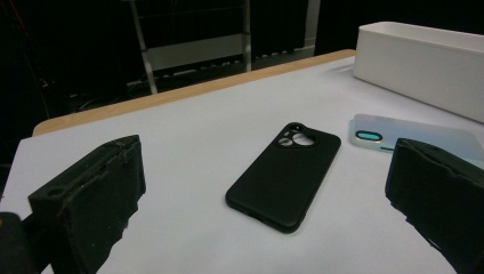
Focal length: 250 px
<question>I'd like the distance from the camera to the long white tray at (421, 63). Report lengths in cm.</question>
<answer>38.3 centimetres.</answer>
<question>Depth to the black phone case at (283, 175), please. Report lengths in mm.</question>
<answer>263 millimetres.</answer>
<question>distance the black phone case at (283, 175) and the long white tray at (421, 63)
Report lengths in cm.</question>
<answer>Roughly 30.8 centimetres.</answer>
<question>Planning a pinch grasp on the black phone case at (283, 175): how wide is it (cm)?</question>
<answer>About 7.4 centimetres, judging by the image.</answer>
